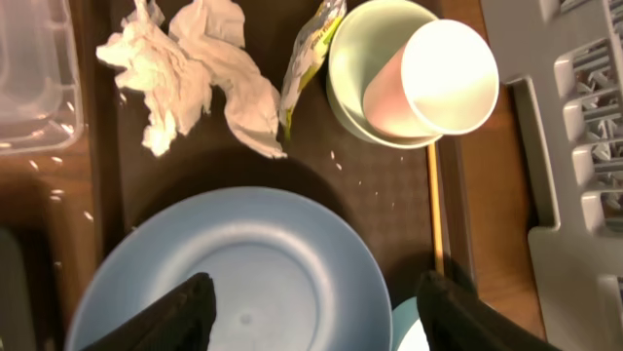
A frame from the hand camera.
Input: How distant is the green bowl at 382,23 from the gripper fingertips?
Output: 24.0 cm
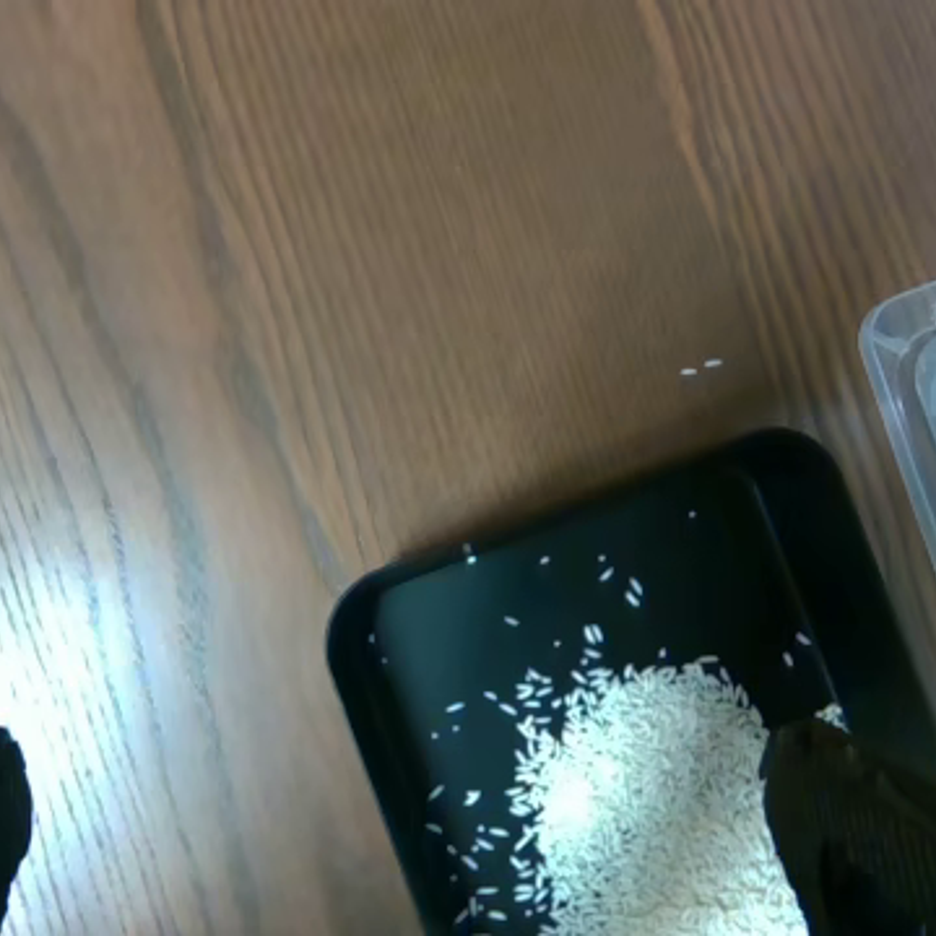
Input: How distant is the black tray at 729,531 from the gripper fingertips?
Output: 26.1 cm
